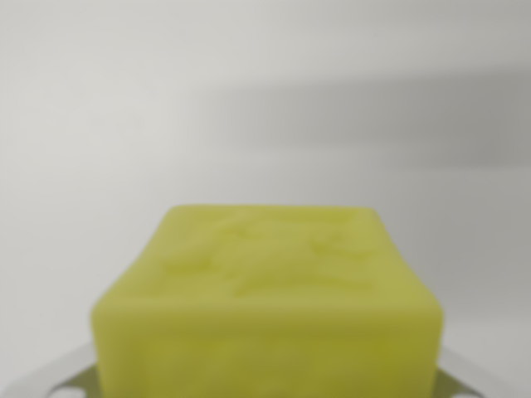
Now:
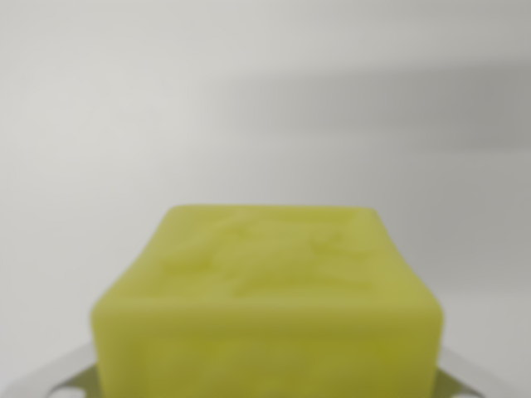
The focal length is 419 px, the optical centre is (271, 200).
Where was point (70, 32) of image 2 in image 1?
[39, 26]
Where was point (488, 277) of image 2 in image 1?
[515, 303]
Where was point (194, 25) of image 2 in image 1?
[181, 17]
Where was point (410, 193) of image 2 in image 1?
[428, 209]
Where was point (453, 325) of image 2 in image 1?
[475, 356]
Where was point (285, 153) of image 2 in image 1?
[286, 164]
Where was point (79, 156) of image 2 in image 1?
[50, 167]
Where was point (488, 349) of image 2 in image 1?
[513, 382]
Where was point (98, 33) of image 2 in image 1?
[70, 26]
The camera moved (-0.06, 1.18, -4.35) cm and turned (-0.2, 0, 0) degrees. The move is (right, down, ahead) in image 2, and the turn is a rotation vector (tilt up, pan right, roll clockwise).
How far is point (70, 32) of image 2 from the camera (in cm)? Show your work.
Match in image 1: (39, 26)
Lens distortion: small
Corrected for the turn = (39, 26) rotated by (0.2, 0, 0) degrees = (39, 24)
Parallax in x = 39 - 70 = -31 px
Pixels from centre = 39 - 271 = -232 px
Depth = (focal length * move right - pixels from centre * move ahead) / parallax = (419 * (-0.06) - (-232) * (-4.35)) / (-31) = (-25.14 - 1009.2) / (-31) = -1034.34 / (-31) = 33.4 cm
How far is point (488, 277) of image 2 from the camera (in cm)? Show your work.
Match in image 1: (515, 303)
Lens distortion: small
Corrected for the turn = (515, 303) rotated by (0.2, 0, 0) degrees = (515, 301)
Parallax in x = 515 - 488 = 27 px
Pixels from centre = 515 - 271 = 244 px
Depth = (focal length * move right - pixels from centre * move ahead) / parallax = (419 * (-0.06) - 244 * (-4.35)) / 27 = (-25.14 - (-1061.4)) / 27 = 1036.26 / 27 = 38.4 cm
